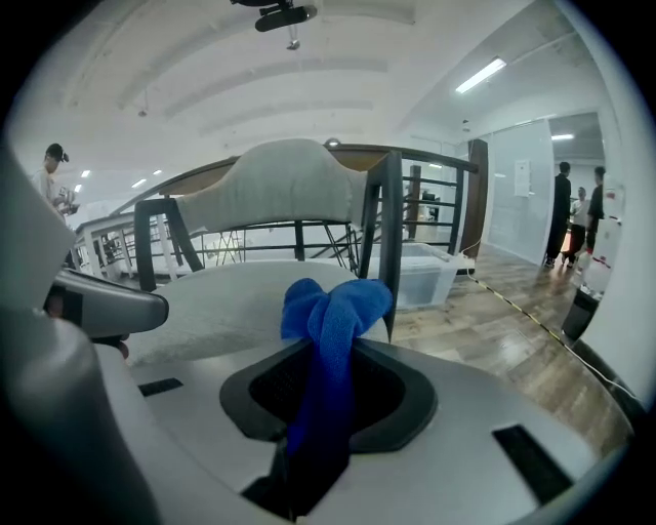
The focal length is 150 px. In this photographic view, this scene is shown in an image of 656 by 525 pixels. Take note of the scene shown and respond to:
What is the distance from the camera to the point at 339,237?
2.654 metres

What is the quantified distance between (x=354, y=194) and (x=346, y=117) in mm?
5218

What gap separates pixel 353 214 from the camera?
325 mm

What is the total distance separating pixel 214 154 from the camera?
148.23 inches

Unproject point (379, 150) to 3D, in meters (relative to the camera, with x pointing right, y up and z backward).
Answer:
(0.362, 0.790, -0.947)

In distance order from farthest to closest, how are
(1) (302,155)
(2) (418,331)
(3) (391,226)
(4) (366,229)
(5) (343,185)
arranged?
1. (2) (418,331)
2. (1) (302,155)
3. (5) (343,185)
4. (4) (366,229)
5. (3) (391,226)

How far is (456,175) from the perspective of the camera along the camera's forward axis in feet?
3.372

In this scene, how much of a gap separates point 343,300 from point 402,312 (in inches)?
32.92

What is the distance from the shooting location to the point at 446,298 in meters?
0.816

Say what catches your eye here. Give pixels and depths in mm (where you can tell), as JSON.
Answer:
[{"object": "blue cloth", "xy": [328, 338], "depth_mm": 94}, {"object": "clear storage box", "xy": [431, 278]}, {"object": "seat", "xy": [236, 296]}]

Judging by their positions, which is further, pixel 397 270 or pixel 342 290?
pixel 397 270

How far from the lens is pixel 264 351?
7.8 cm

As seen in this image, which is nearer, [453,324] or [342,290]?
[342,290]

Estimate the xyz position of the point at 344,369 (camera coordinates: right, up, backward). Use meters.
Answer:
(0.010, -0.068, -0.085)

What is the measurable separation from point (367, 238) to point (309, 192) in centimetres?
23.3

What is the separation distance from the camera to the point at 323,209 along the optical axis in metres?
0.403

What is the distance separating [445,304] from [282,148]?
3.736 feet

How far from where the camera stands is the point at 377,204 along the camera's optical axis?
9.94 inches
